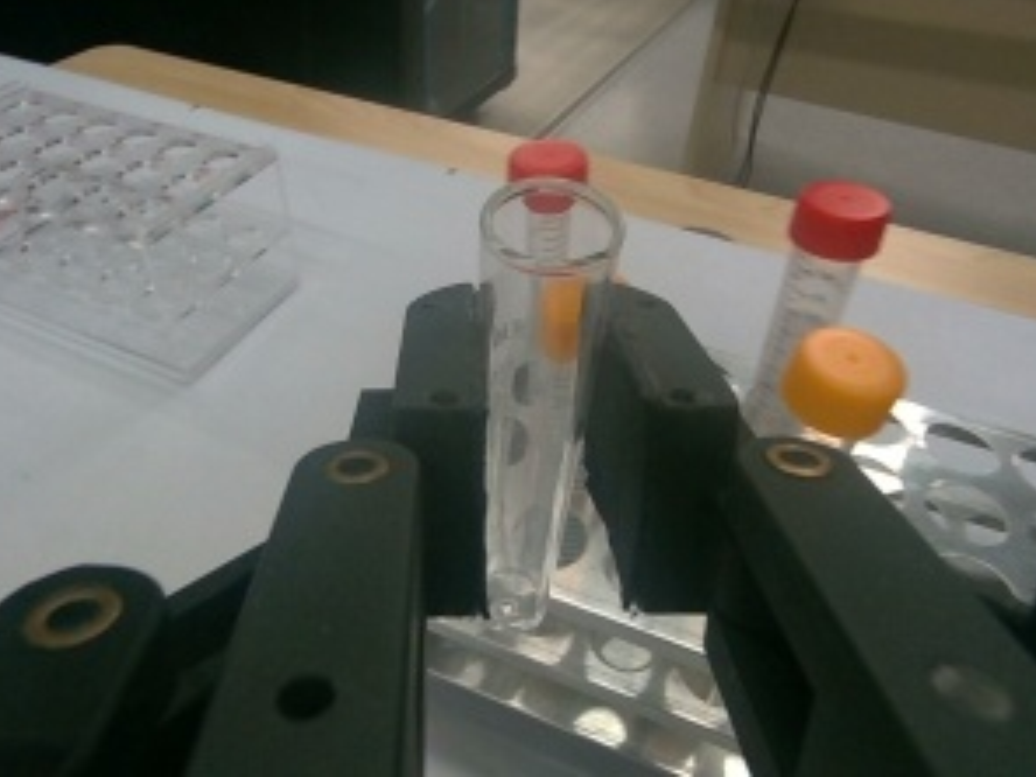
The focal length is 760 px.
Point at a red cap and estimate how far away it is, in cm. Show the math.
Pixel: (841, 208)
Edges: (795, 205), (878, 233)
Apparent size = √((878 - 795)² + (233 - 205)²) = 88 px
Physical size ≈ 1.9 cm
Distance from the camera = focal length · physical size / apparent size = 760 · 1.9 / 88 = 16.4 cm
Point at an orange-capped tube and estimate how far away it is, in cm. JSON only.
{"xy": [841, 386], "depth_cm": 14.0}
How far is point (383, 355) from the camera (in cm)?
33.7
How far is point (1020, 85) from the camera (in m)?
1.274
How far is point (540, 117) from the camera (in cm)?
213.9
